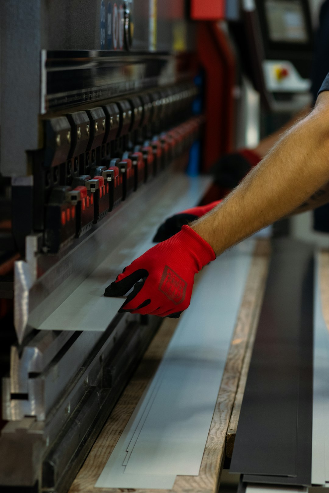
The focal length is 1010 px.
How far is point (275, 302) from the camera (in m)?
2.401
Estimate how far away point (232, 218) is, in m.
1.722
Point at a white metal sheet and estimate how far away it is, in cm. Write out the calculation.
Location: (182, 383)
Edges: (139, 486), (249, 239)
Size in pixels = sqrt((249 - 139)^2 + (486 - 239)^2) = 270 px
Real size ≈ 50.4 cm
Depth = focal length * real size / size in pixels = 1010 * 50.4 / 270 = 188.5 cm
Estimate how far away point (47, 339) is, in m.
1.555
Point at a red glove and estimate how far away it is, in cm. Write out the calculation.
Location: (163, 275)
Edges: (119, 311), (206, 242)
Size in pixels = sqrt((206 - 119)^2 + (311 - 242)^2) = 111 px
Real size ≈ 18.6 cm
Depth = focal length * real size / size in pixels = 1010 * 18.6 / 111 = 169.2 cm
